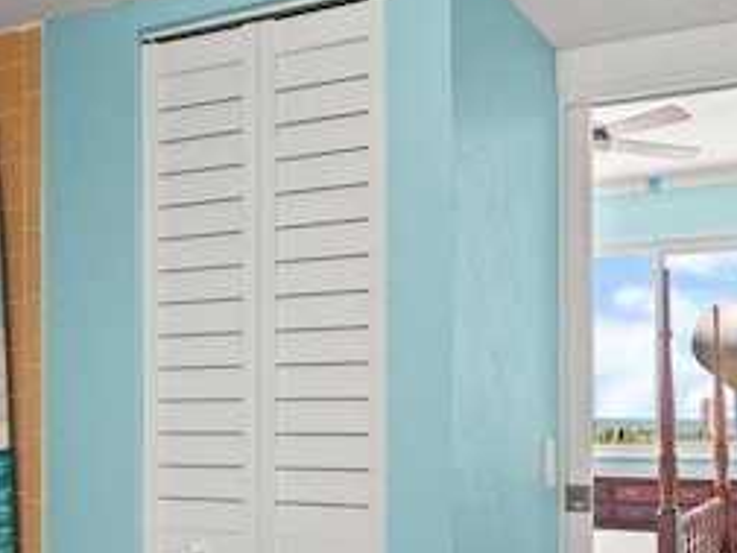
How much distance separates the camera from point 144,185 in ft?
7.95

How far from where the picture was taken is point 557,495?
2.56 m

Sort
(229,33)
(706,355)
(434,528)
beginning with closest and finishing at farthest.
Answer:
1. (434,528)
2. (229,33)
3. (706,355)

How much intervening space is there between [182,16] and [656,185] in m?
4.41

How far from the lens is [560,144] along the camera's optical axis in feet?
8.87

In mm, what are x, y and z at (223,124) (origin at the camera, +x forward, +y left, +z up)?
(2329, 321, 334)

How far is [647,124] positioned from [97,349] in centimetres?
280

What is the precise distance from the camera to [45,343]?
8.33 ft

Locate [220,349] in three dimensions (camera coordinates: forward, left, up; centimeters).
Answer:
(228, 33, -17)

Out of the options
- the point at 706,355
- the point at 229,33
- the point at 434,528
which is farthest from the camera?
the point at 706,355

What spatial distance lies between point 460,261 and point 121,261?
0.86 m

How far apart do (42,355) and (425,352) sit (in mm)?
1078

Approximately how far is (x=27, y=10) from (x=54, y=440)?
3.44ft

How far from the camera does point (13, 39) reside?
8.83 feet

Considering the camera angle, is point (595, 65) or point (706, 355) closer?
point (595, 65)

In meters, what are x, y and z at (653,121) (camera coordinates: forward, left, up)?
(4.36, -1.23, 0.65)

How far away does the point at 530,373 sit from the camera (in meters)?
2.42

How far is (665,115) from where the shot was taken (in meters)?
4.34

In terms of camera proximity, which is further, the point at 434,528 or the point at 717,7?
the point at 717,7

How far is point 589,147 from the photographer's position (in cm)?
273

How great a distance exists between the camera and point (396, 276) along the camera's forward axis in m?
2.05

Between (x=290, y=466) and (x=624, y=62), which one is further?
(x=624, y=62)

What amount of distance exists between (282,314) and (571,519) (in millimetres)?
994
